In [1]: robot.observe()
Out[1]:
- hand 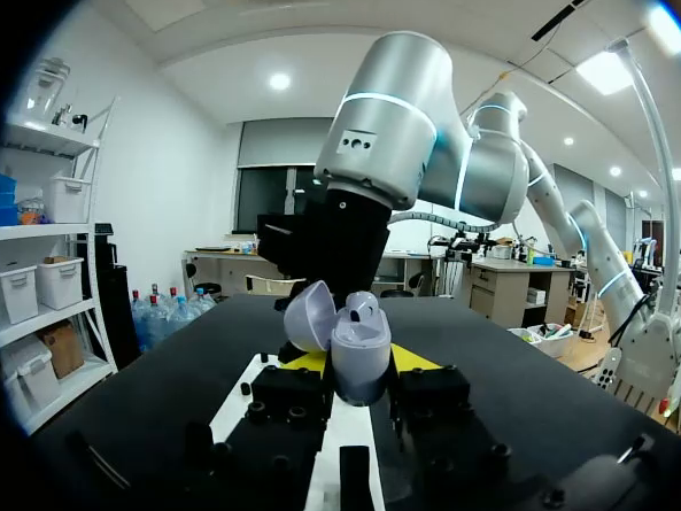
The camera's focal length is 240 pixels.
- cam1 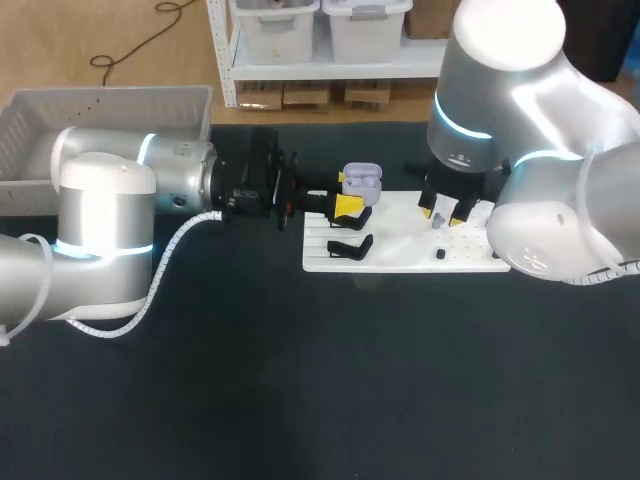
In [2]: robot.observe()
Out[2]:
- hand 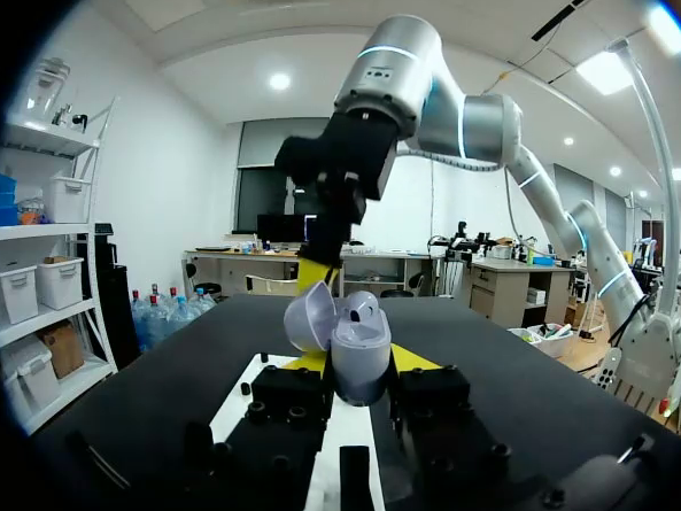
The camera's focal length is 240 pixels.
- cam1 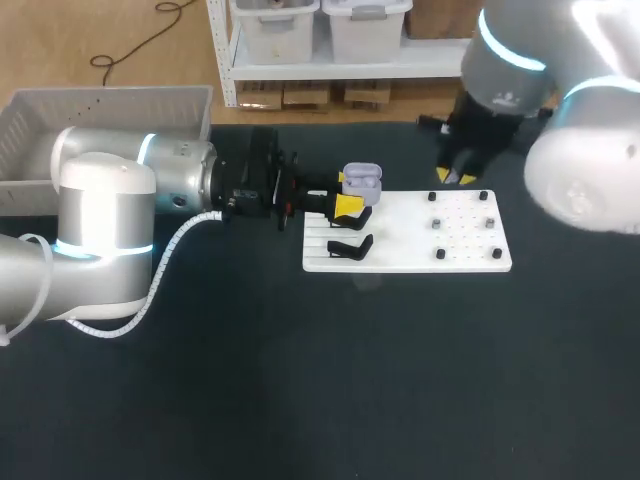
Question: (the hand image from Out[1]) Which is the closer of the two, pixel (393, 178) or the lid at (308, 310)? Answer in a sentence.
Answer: Of pixel (393, 178) and the lid at (308, 310), the one in front from the camera's view is the lid at (308, 310).

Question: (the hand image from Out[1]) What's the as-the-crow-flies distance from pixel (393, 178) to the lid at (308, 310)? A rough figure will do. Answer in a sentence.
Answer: The real-world distance between pixel (393, 178) and the lid at (308, 310) is approximately 0.1 metres.

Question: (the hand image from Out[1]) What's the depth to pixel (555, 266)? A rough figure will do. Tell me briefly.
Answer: The image puts pixel (555, 266) at a depth of 1.5 metres.

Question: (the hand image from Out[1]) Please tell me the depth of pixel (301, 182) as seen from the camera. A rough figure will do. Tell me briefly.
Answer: The image puts pixel (301, 182) at a depth of 3.0 metres.

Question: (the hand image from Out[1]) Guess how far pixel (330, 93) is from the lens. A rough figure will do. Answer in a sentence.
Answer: Seen from the camera, pixel (330, 93) lies at a depth of 2.2 metres.

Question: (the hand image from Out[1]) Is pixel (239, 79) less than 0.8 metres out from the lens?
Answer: No.

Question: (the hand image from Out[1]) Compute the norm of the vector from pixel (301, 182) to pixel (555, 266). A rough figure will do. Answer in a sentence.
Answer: A straight line from pixel (301, 182) to pixel (555, 266) would be 3.0 metres long.

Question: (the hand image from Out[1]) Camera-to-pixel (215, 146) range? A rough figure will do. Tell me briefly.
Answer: Pixel (215, 146) appears at a camera distance of 2.6 metres.

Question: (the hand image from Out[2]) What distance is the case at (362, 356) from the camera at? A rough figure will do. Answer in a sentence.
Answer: Relative to the camera, the case at (362, 356) sits at a depth of 0.1 metres.

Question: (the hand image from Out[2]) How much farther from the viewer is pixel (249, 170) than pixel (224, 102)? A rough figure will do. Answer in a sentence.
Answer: From the camera, pixel (249, 170) is more distant than pixel (224, 102) by 0.8 metres.

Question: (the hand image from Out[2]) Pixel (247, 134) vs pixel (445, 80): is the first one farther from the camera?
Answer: Yes.

